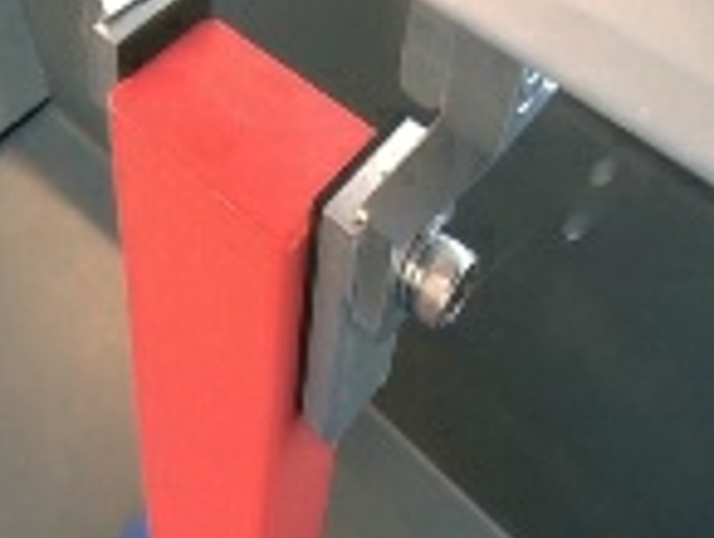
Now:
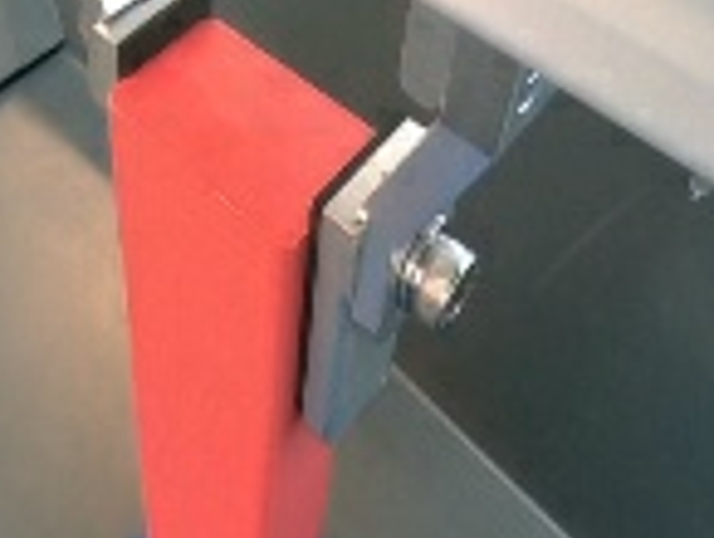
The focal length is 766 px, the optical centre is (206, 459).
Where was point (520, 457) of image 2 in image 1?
[449, 453]
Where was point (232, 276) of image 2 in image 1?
moved
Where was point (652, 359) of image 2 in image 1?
[546, 370]
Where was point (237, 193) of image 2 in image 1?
moved
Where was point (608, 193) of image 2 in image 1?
[504, 235]
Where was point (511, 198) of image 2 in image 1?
hidden
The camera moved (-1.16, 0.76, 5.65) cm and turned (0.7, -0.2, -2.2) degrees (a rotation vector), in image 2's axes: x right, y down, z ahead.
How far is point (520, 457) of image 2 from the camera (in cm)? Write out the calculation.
Same point in image 1: (449, 453)
Lens distortion: small
Corrected for the turn = (449, 453) rotated by (-0.7, 0.2, 2.2) degrees = (452, 472)
Parallax in x = 452 - 520 = -68 px
Pixels from centre = 452 - 206 = 246 px
Depth = (focal length · move right - pixels from centre · move ahead) / parallax = (766 · (-1.16) - 246 · 5.65) / (-68) = (-888.56 - 1389.9) / (-68) = -2278.46 / (-68) = 33.5 cm
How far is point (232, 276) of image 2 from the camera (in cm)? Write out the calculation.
Same point in image 1: it moved, so can't triangulate
Depth by eye ≈ 12.1 cm
